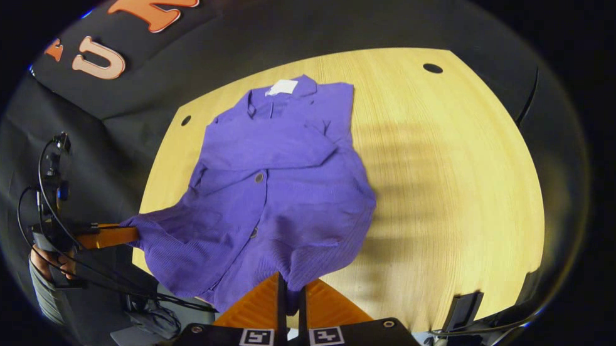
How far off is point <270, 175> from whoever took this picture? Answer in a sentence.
The camera is separated from point <270, 175> by 0.370m.
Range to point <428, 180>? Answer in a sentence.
The distance from the camera to point <428, 180> is 0.287m.
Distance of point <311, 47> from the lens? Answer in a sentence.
Point <311, 47> is at a depth of 0.511m.
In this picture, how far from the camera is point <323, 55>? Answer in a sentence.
Point <323, 55> appears at a camera distance of 0.552m.
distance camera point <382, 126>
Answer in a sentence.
Point <382, 126> sits 0.363m from the camera.
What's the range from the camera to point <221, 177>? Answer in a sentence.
The range from the camera to point <221, 177> is 0.404m.
